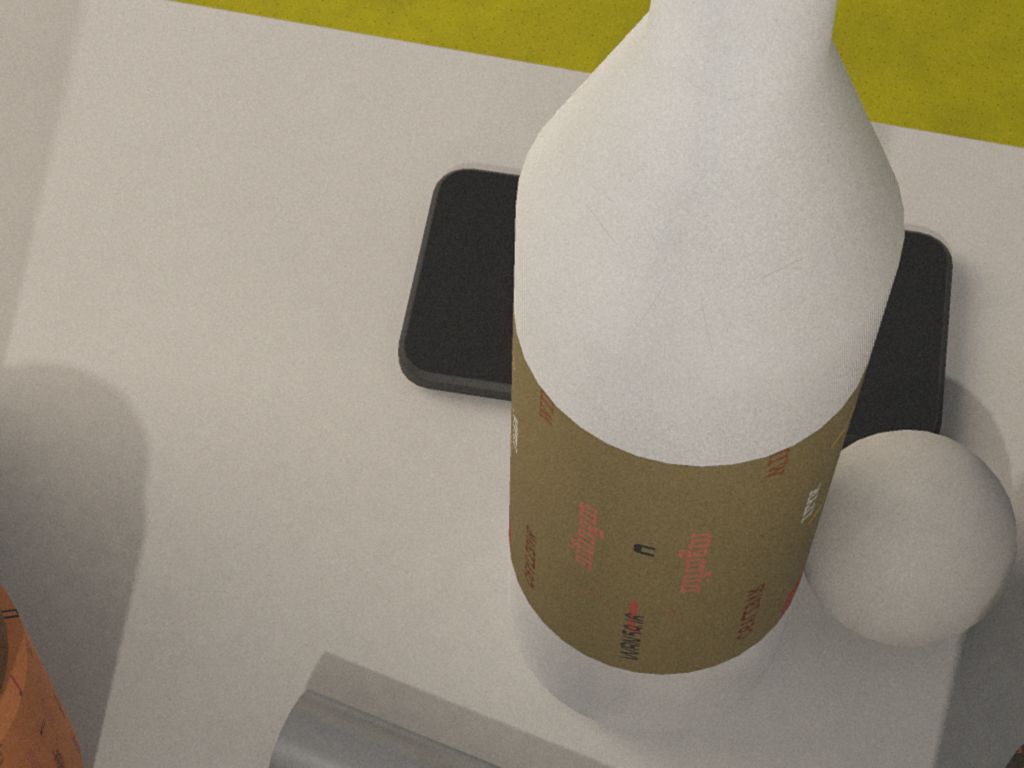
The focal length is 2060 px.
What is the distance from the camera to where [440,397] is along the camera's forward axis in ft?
1.96

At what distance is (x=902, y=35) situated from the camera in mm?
1591

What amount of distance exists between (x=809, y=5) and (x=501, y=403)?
0.28 m

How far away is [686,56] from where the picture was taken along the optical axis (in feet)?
1.13

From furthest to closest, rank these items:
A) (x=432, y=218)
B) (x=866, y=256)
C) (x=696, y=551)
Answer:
(x=432, y=218)
(x=696, y=551)
(x=866, y=256)

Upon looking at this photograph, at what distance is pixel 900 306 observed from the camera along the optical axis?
0.60m

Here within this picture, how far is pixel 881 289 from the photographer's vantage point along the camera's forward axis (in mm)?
393

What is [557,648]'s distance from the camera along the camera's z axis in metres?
0.52

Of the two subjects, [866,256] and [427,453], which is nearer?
[866,256]

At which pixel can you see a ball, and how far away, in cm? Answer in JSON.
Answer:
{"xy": [912, 539], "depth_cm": 51.5}

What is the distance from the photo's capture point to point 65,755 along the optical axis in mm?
509

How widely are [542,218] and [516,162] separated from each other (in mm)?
249

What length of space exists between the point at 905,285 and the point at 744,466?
206 mm

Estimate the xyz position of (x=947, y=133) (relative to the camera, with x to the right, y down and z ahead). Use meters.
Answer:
(0.326, -0.187, 1.544)

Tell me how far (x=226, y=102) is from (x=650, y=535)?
26.6 centimetres

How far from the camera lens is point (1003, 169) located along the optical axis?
2.097ft

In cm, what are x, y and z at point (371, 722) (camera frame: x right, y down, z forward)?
(-3.6, 8.6, 52.2)

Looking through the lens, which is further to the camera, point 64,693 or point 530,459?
point 64,693
